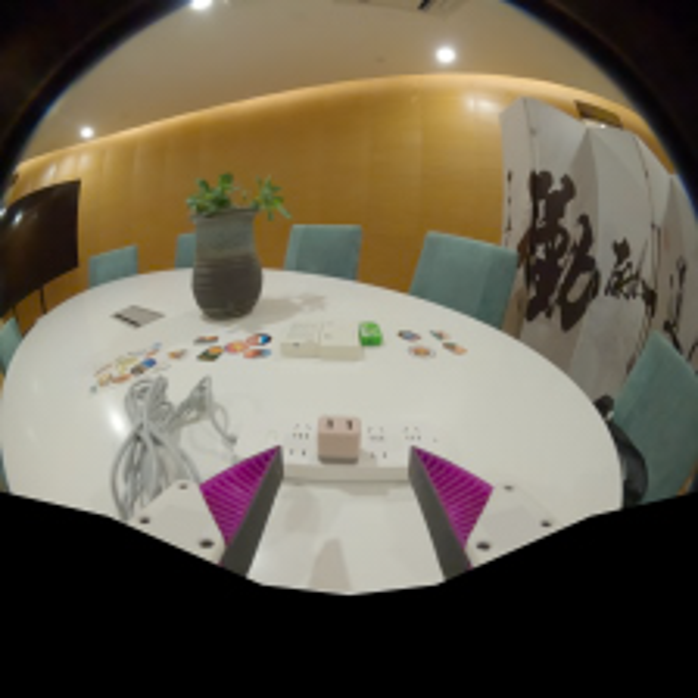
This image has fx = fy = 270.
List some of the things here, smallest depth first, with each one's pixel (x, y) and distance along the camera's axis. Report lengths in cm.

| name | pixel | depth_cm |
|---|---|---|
| coiled grey cable | [157, 440] | 21.3 |
| pink plug adapter | [338, 437] | 23.8 |
| white power strip | [384, 447] | 28.0 |
| white box | [300, 341] | 50.6 |
| white box | [338, 341] | 51.4 |
| green box | [369, 331] | 57.3 |
| green potted plant | [225, 266] | 57.8 |
| grey notebook | [135, 316] | 66.5 |
| teal chair | [475, 278] | 105.1 |
| teal chair | [328, 250] | 149.2 |
| teal chair | [188, 241] | 151.8 |

